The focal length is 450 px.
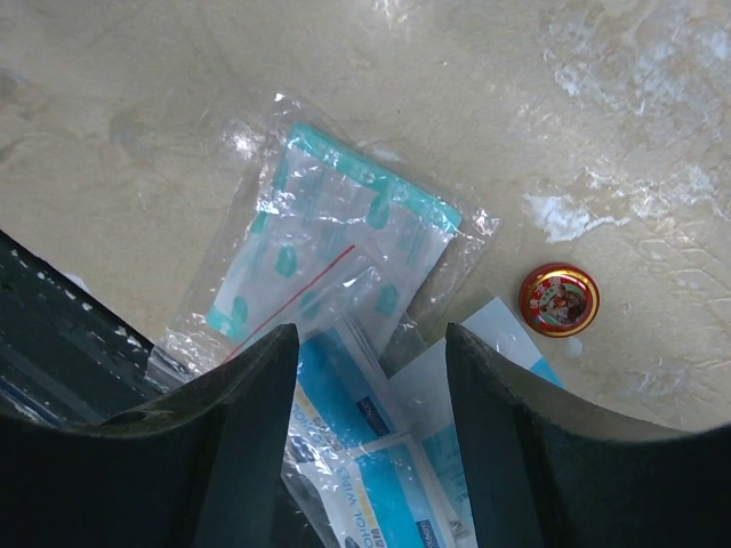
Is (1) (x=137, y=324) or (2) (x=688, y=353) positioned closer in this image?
(2) (x=688, y=353)

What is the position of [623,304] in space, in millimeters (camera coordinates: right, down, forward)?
(87, 8, 157)

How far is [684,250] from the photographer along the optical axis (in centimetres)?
14.9

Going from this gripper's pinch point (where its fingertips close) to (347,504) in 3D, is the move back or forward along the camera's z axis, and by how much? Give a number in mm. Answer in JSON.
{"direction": "forward", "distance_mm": 20}

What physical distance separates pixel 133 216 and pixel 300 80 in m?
0.09

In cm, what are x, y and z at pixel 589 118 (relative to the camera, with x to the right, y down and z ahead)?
(7.0, -5.3, 14.4)

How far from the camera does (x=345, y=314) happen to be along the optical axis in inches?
6.49

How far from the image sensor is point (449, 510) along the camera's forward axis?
16.4cm

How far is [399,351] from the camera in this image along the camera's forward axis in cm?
17.1

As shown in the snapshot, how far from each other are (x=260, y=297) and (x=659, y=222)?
14.3 centimetres

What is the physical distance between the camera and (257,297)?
6.77 inches

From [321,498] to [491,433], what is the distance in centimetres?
10.9

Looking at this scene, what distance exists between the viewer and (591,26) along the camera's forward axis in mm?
138

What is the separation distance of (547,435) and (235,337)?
0.14 m

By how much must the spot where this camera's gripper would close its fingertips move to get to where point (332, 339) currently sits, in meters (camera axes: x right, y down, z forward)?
(-0.014, 0.003, 0.014)

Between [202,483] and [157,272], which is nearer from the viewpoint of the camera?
[202,483]

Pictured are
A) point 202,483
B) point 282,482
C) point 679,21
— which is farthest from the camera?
point 282,482

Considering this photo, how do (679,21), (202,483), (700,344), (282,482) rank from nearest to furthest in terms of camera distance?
(202,483), (679,21), (700,344), (282,482)

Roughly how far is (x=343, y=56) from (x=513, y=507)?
0.14 m

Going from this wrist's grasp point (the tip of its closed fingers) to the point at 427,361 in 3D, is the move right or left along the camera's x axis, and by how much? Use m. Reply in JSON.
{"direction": "right", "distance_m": 0.021}

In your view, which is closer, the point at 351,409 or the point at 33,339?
the point at 351,409

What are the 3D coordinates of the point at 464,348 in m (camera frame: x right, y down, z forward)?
(0.024, 0.018, 0.118)

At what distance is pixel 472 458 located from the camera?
0.11 m

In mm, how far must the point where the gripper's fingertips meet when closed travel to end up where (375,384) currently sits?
24

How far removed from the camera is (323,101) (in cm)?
15.6

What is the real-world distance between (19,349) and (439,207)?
19.7 centimetres

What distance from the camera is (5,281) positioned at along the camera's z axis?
0.19m
